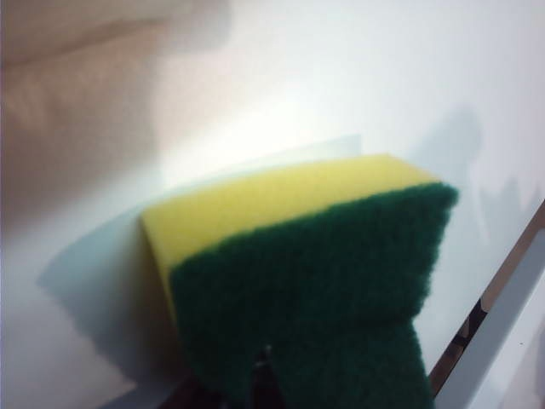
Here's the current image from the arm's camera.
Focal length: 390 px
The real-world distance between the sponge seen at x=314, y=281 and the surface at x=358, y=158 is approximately 4 cm.
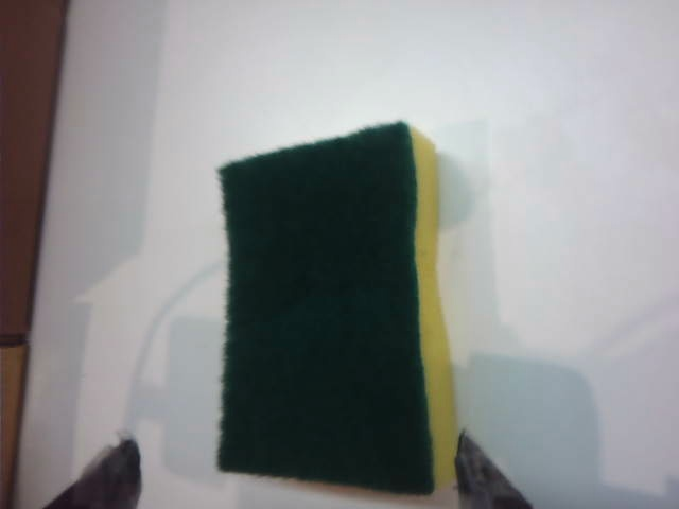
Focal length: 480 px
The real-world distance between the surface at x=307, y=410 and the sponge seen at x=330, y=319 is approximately 3 cm.
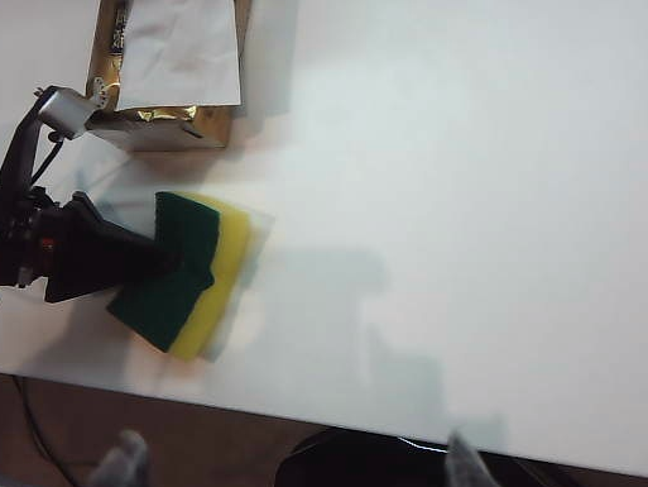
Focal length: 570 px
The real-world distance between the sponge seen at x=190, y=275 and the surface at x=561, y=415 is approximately 24 cm.
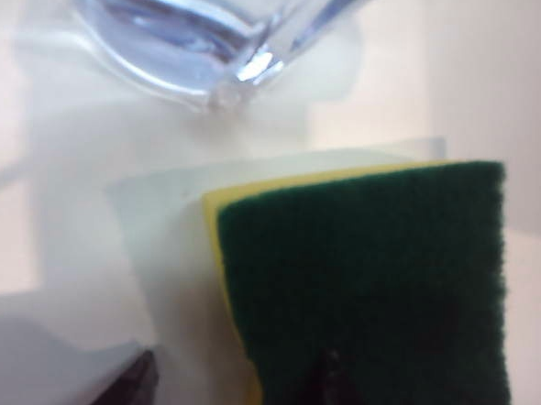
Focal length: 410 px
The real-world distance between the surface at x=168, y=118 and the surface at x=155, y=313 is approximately 5 cm.
